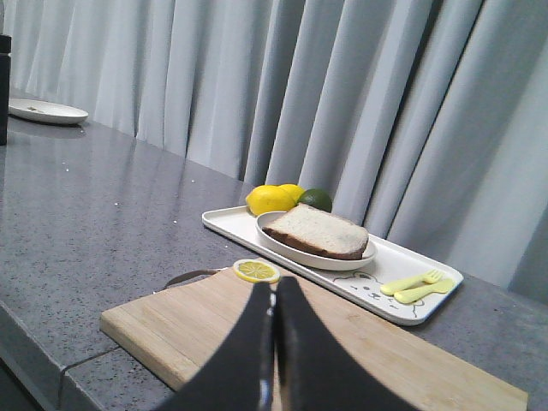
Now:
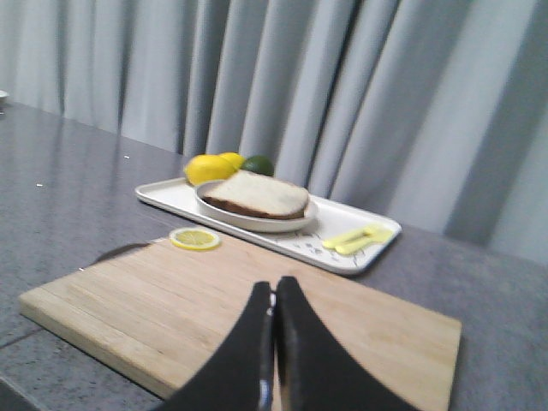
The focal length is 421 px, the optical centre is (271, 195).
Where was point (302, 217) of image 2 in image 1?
[360, 257]
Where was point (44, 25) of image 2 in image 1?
[128, 52]
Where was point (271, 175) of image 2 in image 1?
[330, 210]
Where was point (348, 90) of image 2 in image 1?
[415, 133]
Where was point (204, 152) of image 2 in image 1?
[265, 182]
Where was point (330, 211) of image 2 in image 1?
[390, 253]
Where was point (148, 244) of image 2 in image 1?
[213, 272]
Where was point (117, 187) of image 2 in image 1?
[184, 211]
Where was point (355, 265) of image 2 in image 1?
[415, 316]
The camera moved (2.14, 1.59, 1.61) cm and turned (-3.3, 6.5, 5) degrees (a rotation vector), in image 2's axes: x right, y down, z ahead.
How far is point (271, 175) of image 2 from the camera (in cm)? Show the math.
Same point in image 1: (330, 210)
Lens distortion: small
Corrected for the turn = (330, 210) rotated by (3.3, -6.5, -5) degrees = (282, 183)
Shift in x = 282 - 271 = 11 px
Pixels from centre = 282 - 271 = 11 px
Depth = (focal length * move right - pixels from centre * move ahead) / shift = (421 * 2.14 - 11 * 1.61) / 11 = (900.94 - 17.71) / 11 = 883.23 / 11 = 80.3 cm
